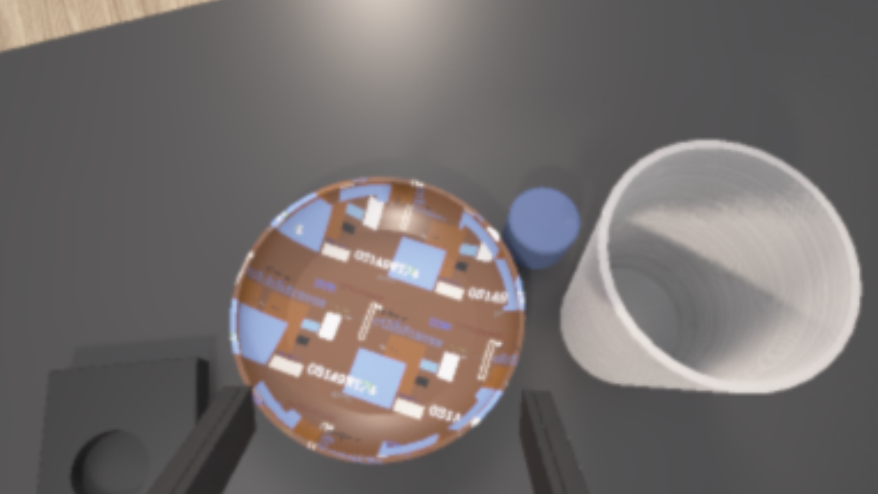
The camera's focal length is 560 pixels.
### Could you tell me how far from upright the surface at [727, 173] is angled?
7°

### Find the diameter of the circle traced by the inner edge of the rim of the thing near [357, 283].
13.1 centimetres

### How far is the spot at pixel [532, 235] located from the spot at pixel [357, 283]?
9.0 centimetres

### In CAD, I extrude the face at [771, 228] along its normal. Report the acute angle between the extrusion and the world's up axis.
82°

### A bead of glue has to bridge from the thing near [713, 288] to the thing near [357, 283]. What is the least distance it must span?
2.0 centimetres

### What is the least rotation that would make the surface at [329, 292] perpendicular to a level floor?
90°

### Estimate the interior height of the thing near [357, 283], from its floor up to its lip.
2.0 centimetres

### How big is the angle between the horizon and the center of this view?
70°

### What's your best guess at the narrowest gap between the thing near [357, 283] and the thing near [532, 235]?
0.6 centimetres

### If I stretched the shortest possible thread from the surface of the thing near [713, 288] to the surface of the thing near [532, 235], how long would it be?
1.0 centimetres

